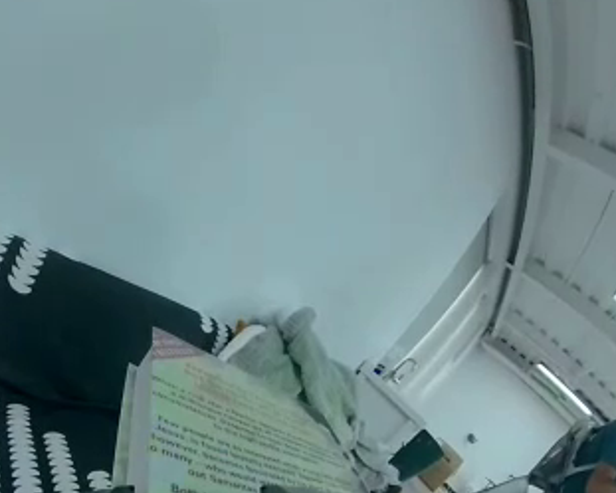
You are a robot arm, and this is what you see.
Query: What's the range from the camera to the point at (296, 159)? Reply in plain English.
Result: The range from the camera to the point at (296, 159) is 31.6 in.
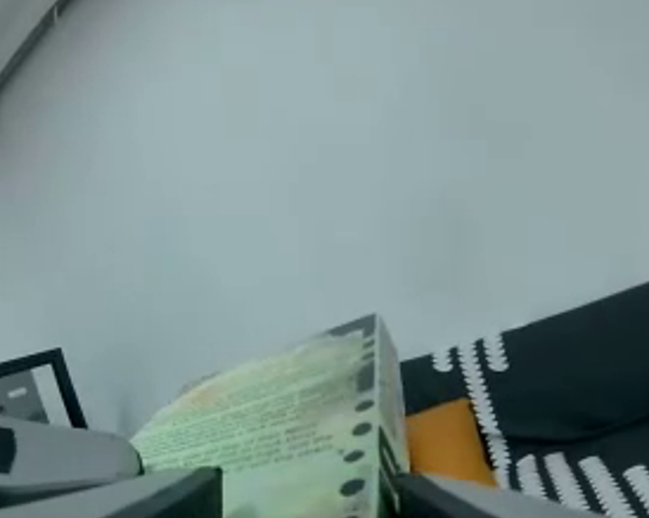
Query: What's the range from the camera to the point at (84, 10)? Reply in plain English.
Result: The range from the camera to the point at (84, 10) is 54.5 in.
